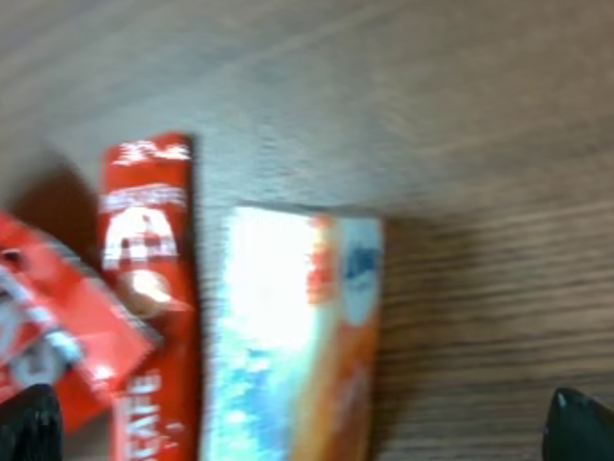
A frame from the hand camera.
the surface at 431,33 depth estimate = 0.159 metres
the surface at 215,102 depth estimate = 0.189 metres
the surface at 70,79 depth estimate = 0.216 metres
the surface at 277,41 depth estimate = 0.180 metres
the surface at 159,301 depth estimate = 0.187 metres
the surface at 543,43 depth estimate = 0.147 metres
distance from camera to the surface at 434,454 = 0.158 metres
